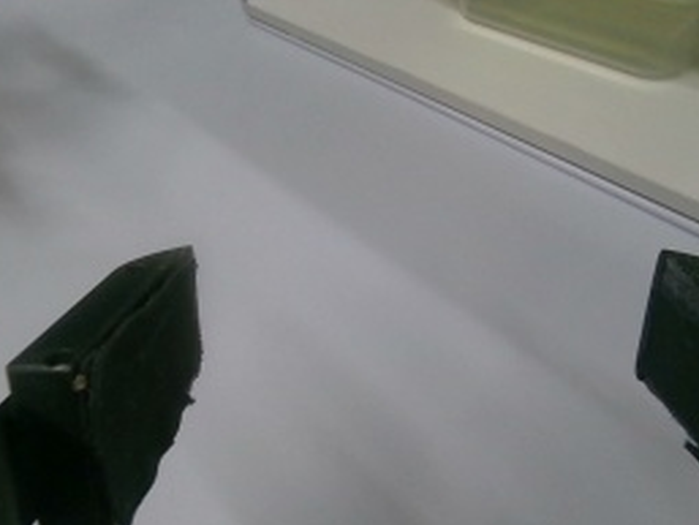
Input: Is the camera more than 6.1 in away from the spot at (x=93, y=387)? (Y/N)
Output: N
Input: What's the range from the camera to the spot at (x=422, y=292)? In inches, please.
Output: about 9.0 in
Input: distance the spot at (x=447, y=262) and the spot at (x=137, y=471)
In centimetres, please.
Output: about 17.6 cm
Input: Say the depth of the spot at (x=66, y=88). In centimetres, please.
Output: about 37.2 cm
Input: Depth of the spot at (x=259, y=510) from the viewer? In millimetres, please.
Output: about 183 mm
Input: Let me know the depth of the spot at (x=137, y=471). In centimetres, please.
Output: about 7.3 cm
